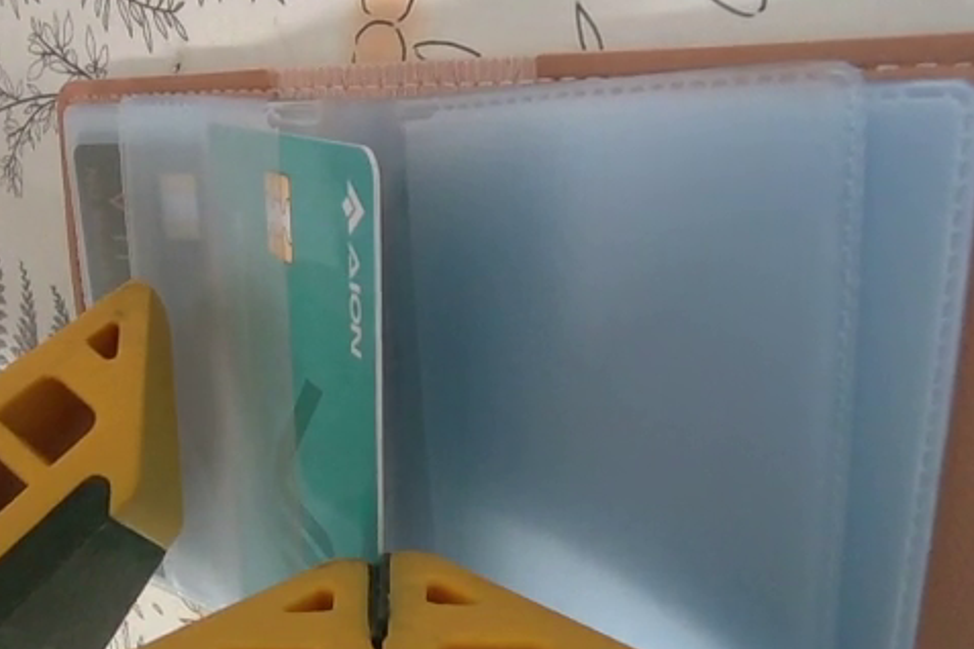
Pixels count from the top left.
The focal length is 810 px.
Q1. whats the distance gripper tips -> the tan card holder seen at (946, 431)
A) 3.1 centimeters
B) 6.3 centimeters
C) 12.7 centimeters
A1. B) 6.3 centimeters

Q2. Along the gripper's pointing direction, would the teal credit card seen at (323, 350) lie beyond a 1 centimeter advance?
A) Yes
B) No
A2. A) Yes

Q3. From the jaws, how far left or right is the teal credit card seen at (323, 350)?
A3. 0.8 centimeters left

